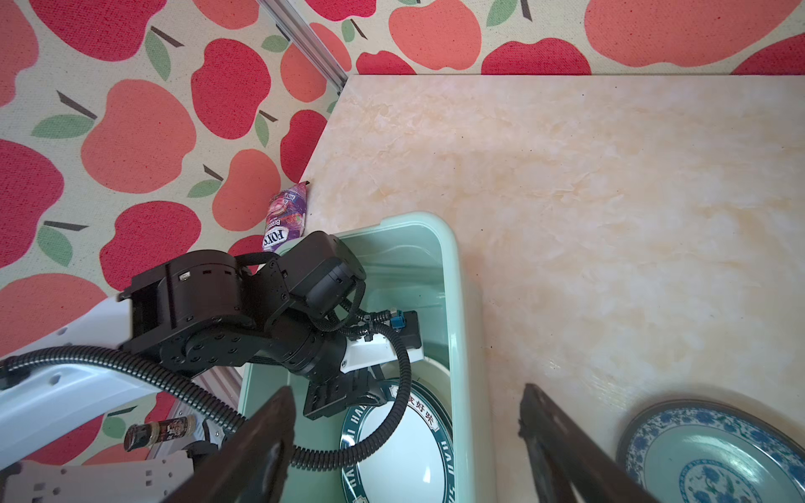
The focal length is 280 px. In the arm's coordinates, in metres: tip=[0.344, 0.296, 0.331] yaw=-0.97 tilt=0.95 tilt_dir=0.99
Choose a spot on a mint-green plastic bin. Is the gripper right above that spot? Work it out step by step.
Mint-green plastic bin: at (453, 269)
Going straight down, the gripper lands at: (522, 377)
Gap right in the picture ≈ -0.020 m
Gap up in the picture ≈ 0.082 m
Picture right, in the arm's axes = (cos(yaw), sin(yaw)) = (cos(-0.97), sin(-0.97)) = (0.565, -0.825)
Picture up, in the arm's axes = (-sin(yaw), cos(yaw)) = (0.825, 0.565)
Move = gap right · picture right + gap up · picture up = -0.020 · (0.565, -0.825) + 0.082 · (0.825, 0.565) = (0.056, 0.063) m
Target = tip + move = (0.344, 0.296) + (0.056, 0.063) = (0.400, 0.359) m
Distance to move = √(0.056² + 0.063²) = 0.084 m
Lined up (within 0.02 m)? 0.084 ≥ 0.02, so no
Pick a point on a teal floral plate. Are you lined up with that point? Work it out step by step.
Teal floral plate: at (713, 453)
Going straight down, the gripper lands at: (522, 377)
Gap right in the picture ≈ 0.161 m
Gap up in the picture ≈ -0.057 m
Picture right, in the arm's axes = (cos(yaw), sin(yaw)) = (cos(-0.97), sin(-0.97)) = (0.565, -0.825)
Picture up, in the arm's axes = (-sin(yaw), cos(yaw)) = (0.825, 0.565)
Move = gap right · picture right + gap up · picture up = 0.161 · (0.565, -0.825) + (-0.057) · (0.825, 0.565) = (0.044, -0.165) m
Target = tip + move = (0.344, 0.296) + (0.044, -0.165) = (0.388, 0.131) m
Distance to move = √(0.044² + (-0.165)²) = 0.171 m
Lined up (within 0.02 m)? 0.171 ≥ 0.02, so no
